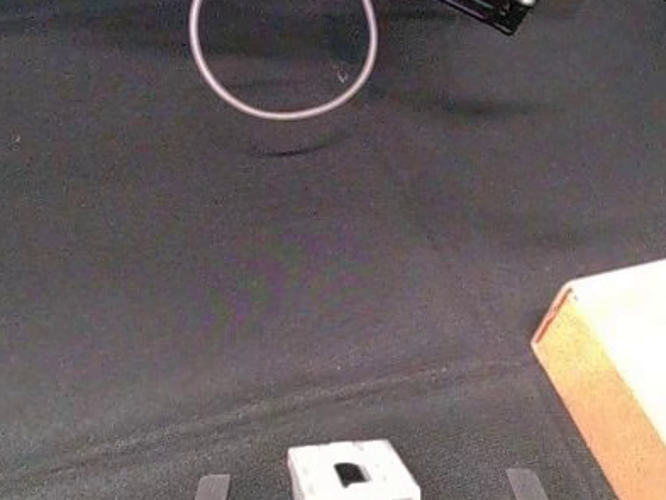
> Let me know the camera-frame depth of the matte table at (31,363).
0.235 meters.
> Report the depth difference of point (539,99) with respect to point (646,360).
0.107 meters.
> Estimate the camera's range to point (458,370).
0.256 meters.
